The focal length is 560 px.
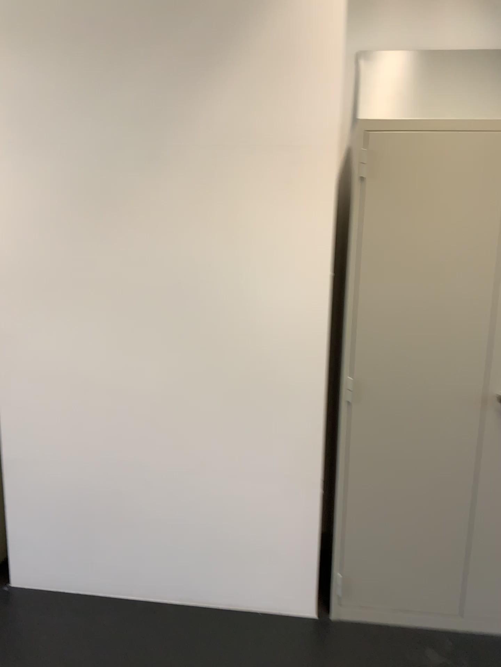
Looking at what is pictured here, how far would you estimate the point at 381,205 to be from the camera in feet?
6.26

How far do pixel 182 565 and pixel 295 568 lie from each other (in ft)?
1.50

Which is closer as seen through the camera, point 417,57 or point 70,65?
point 70,65

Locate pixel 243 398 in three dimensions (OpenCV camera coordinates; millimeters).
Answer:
(-26, 275, 2113)

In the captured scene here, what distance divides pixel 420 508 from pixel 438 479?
13 cm

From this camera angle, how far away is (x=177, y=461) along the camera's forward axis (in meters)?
2.19

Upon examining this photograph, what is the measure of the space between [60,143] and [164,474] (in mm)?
1316

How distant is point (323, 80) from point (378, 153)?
0.30 m

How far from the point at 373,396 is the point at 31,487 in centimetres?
144

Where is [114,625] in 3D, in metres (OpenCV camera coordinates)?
(-0.52, 1.16, 2.16)

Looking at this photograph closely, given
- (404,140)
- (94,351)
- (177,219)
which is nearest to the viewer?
(404,140)

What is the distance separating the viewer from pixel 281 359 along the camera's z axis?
2066 mm

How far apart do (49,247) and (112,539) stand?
121 cm

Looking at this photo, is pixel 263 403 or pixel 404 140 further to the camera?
pixel 263 403

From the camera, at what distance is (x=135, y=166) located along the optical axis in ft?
6.56

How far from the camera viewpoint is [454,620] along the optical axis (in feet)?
7.06

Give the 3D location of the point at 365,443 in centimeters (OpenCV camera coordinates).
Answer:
(43, 43, 207)

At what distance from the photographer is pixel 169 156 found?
6.49 feet

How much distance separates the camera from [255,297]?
2035mm

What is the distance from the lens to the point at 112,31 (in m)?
1.92

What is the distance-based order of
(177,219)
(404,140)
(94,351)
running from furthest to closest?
1. (94,351)
2. (177,219)
3. (404,140)

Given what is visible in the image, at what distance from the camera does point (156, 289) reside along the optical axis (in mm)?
2076

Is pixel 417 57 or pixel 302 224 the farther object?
pixel 417 57
